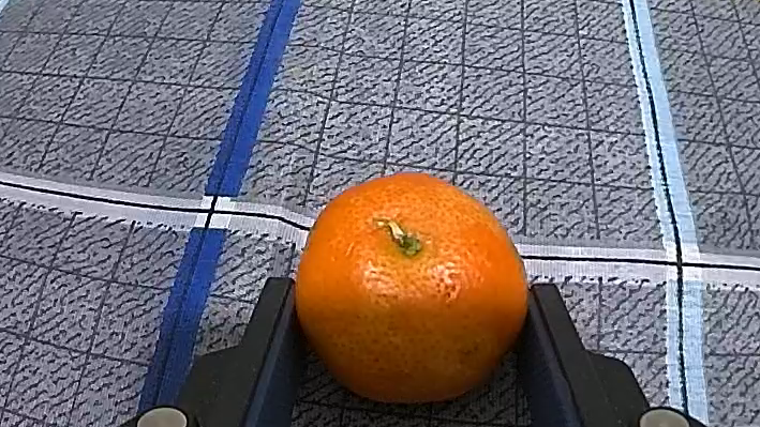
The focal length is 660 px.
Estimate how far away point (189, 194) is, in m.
0.14
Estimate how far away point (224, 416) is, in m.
0.08
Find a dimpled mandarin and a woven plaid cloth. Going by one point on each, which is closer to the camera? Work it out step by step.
Dimpled mandarin: at (408, 286), depth ≈ 9.9 cm
Woven plaid cloth: at (466, 5), depth ≈ 18.6 cm
Comparison: 9.9 < 18.6
Answer: dimpled mandarin
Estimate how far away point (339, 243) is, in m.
0.11
